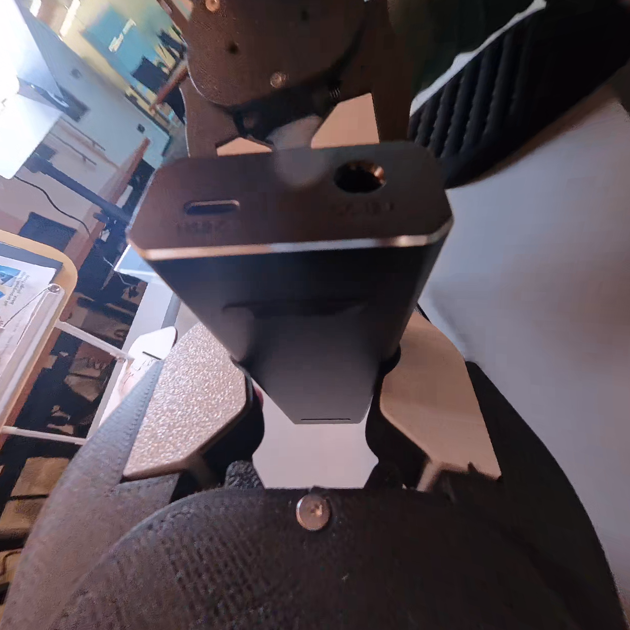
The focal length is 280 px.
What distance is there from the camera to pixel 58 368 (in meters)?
1.361

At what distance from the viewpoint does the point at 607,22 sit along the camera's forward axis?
21.2cm

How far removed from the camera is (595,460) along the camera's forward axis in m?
0.137

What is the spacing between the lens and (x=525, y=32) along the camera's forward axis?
0.835 feet

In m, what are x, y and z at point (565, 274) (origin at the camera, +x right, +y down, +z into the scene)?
(0.158, -0.026, 0.177)

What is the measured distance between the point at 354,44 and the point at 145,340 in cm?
54.3

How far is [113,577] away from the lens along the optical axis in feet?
0.135

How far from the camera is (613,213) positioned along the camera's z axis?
6.93 inches

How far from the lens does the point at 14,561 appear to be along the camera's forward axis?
5.635 ft

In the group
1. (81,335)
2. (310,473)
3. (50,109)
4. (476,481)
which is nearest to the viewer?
(476,481)

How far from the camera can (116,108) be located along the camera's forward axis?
479.5cm

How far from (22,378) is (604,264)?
54.9 cm

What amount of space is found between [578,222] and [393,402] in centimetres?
20.7

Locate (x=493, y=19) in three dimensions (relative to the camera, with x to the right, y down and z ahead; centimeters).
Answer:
(12.1, -20.2, 19.5)

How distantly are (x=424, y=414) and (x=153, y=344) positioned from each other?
519 mm

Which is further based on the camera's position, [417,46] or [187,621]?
[417,46]

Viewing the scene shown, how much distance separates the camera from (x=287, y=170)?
47 mm

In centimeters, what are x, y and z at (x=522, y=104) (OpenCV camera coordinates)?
(16.4, -16.7, 22.5)

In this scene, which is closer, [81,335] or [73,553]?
[73,553]

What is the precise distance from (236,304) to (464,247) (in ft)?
0.736

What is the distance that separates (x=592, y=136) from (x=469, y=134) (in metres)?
0.082

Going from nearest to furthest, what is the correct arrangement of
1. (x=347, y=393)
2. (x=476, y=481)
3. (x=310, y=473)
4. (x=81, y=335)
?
(x=476, y=481) < (x=347, y=393) < (x=310, y=473) < (x=81, y=335)

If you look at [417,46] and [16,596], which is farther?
[417,46]
